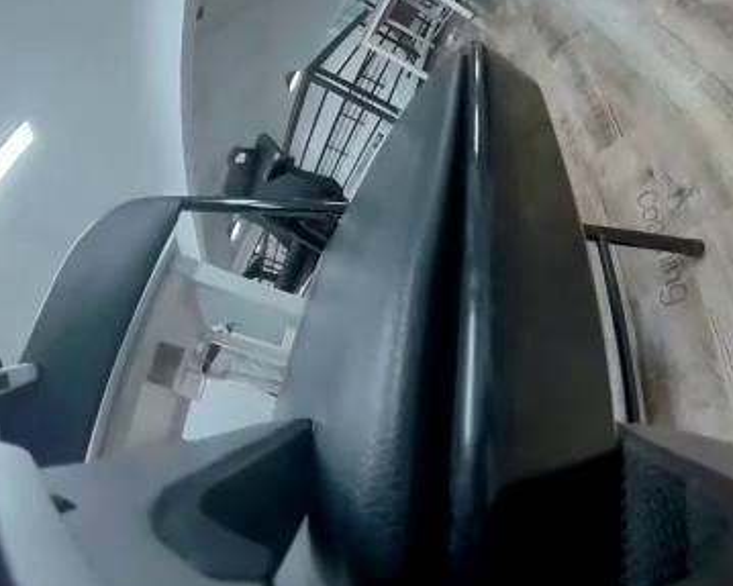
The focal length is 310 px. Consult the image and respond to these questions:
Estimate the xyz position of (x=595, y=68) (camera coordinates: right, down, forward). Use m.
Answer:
(0.539, -0.572, 0.516)

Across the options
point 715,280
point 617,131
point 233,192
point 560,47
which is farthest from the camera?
point 233,192

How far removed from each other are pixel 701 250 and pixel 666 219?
0.082 metres

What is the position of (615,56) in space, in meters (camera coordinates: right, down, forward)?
(0.556, -0.573, 0.454)

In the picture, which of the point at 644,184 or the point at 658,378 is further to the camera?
the point at 644,184

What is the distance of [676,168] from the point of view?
300 millimetres

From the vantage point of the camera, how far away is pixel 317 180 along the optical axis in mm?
1346

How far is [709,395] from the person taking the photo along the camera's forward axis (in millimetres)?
207

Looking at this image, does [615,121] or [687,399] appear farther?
[615,121]

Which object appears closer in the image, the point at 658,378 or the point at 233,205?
the point at 658,378

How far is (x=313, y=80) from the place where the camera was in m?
2.420

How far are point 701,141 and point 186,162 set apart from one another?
469.7cm

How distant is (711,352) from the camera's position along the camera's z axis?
0.711 ft

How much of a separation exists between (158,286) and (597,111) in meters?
1.095

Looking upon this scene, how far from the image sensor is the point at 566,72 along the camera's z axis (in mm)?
627

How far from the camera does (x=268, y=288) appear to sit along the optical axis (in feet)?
2.741

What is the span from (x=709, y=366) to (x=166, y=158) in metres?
4.894

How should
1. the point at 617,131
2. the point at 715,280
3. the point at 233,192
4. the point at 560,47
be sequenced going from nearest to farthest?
1. the point at 715,280
2. the point at 617,131
3. the point at 560,47
4. the point at 233,192

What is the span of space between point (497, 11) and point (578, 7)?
1.166m

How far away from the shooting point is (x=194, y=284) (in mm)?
788

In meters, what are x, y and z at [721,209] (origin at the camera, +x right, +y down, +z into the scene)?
(0.456, -0.109, 0.226)

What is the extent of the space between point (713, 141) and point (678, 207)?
0.124 m

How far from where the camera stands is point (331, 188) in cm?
136.1
